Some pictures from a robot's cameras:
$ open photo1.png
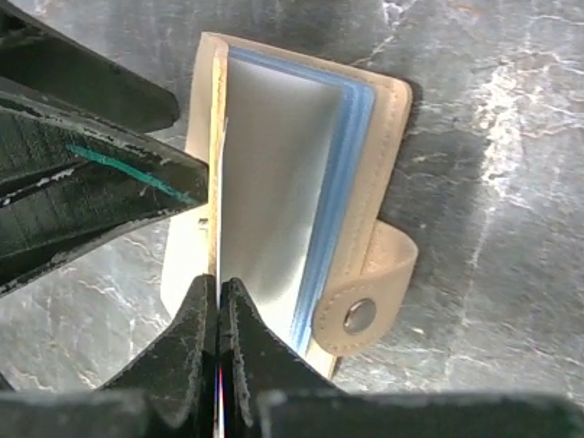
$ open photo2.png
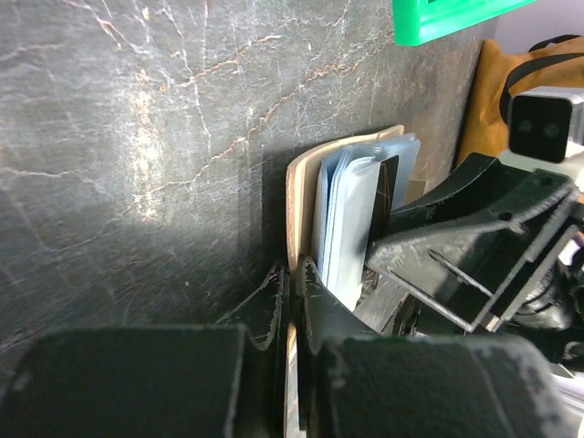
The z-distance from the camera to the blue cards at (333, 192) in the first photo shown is 0.166 m.
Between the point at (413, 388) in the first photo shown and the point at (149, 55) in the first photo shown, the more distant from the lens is the point at (149, 55) in the first photo shown.
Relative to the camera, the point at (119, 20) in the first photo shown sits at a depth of 0.237 m.
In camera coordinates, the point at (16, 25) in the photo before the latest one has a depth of 0.183 m.
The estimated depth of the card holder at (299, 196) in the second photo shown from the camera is 0.132 m.
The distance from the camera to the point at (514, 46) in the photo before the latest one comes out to 0.149 m.
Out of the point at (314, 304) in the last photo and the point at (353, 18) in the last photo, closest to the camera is the point at (314, 304) in the last photo.
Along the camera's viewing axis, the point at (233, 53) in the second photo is 0.098 m out.
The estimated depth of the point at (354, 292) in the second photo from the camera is 0.179 m.
